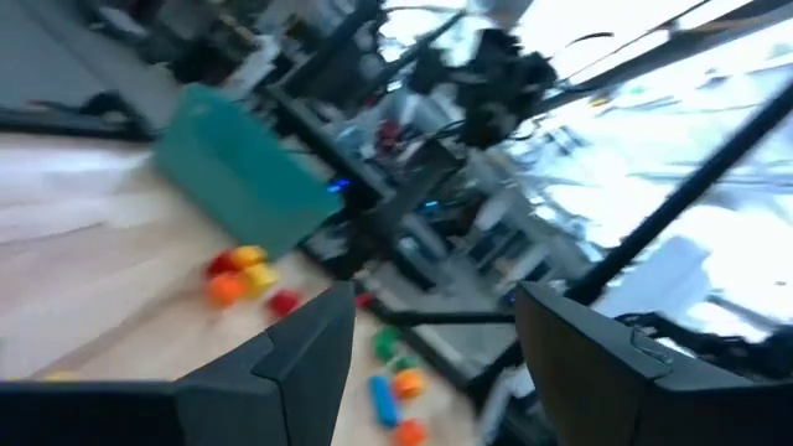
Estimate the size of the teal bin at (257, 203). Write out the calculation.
Physical span: about 24.6 cm
Edge pixels: (175, 115), (309, 234)
Span in pixels = sqrt((309 - 175)^2 + (234 - 115)^2) = 179 px
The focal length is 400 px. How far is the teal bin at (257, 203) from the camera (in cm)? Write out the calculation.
Distance from the camera = focal length * physical span / span in pixels = 400 * 24.6 / 179 = 55.0 cm
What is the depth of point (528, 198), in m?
4.900
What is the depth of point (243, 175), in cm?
72.4
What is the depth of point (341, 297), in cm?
9.4
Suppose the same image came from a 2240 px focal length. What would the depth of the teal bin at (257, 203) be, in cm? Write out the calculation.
Distance from the camera = focal length * physical span / span in pixels = 2240 * 24.6 / 179 = 307.8 cm
